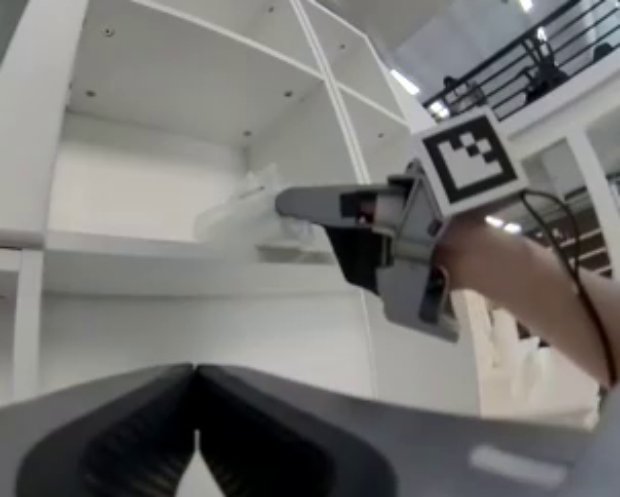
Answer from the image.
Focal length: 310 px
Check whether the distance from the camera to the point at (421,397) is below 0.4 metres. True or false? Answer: false
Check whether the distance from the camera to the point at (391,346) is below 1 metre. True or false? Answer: true
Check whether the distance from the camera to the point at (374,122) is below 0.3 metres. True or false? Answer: false
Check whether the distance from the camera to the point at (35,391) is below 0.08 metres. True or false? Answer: false
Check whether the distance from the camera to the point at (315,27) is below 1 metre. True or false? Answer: true
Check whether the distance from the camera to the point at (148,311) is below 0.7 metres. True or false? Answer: true
